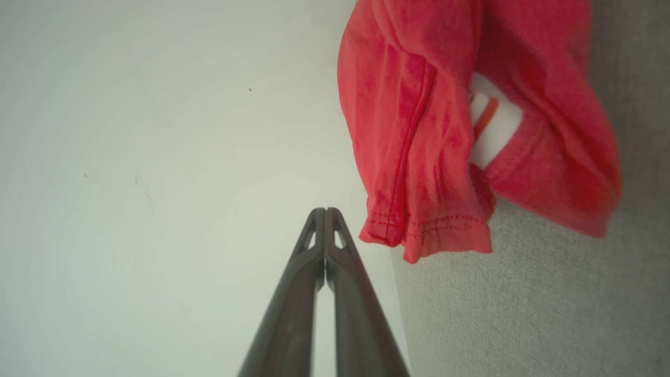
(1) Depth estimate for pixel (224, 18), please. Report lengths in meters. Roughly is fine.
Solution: 0.48 meters.
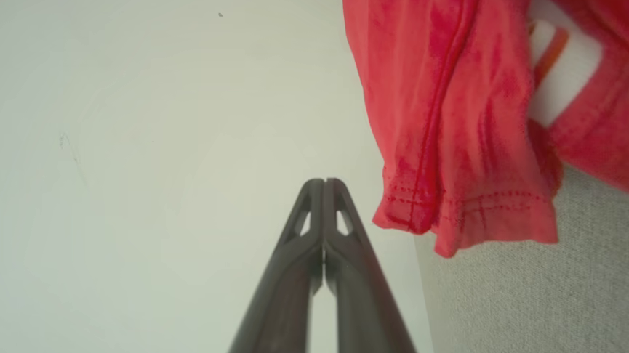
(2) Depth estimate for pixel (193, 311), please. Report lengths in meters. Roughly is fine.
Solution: 0.69 meters.
